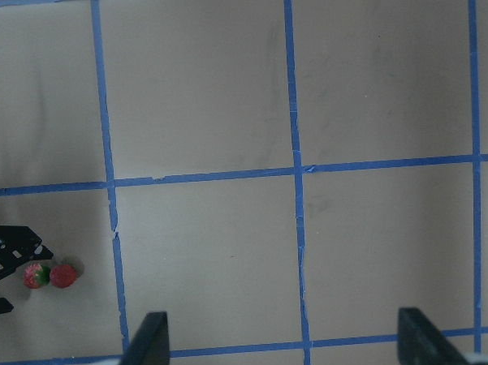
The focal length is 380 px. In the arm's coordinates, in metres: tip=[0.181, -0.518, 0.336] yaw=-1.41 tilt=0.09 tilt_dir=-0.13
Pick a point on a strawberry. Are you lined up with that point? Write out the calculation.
Strawberry: at (36, 272)
Going straight down, the gripper lands at: (258, 221)
Offset right in the picture: about -0.280 m
Offset up in the picture: about -0.054 m
Picture right, in the arm's axes = (cos(yaw), sin(yaw)) = (cos(-1.41), sin(-1.41)) = (0.160, -0.987)
Picture up, in the arm's axes = (-sin(yaw), cos(yaw)) = (0.987, 0.160)
Move = offset right * picture right + offset up * picture up = -0.280 * (0.160, -0.987) + (-0.054) * (0.987, 0.160) = (-0.098, 0.268) m
Target = tip + move = (0.181, -0.518) + (-0.098, 0.268) = (0.083, -0.250) m
Length of the move = sqrt((-0.098)^2 + 0.268^2) = 0.285 m
Lined up (within 0.02 m)? 0.285 >= 0.02, so no
